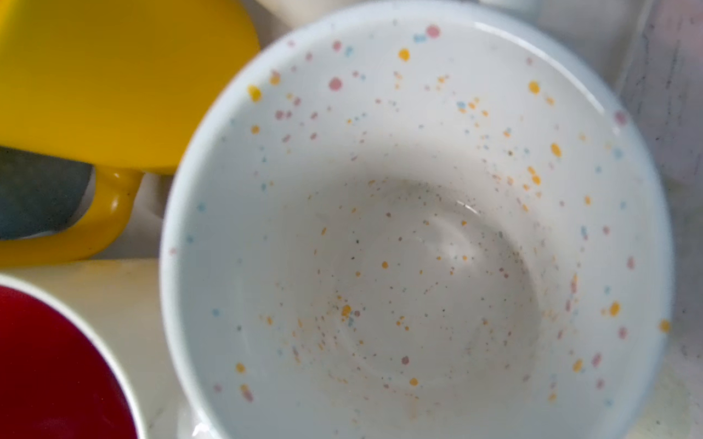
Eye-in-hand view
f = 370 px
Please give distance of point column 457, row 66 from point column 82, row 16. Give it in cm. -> 7.8 cm
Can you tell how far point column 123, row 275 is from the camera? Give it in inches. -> 5.1 in
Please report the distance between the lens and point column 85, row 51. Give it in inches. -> 3.7 in
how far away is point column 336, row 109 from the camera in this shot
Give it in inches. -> 2.8 in
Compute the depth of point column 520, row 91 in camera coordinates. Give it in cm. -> 6.1 cm
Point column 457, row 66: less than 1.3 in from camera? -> No
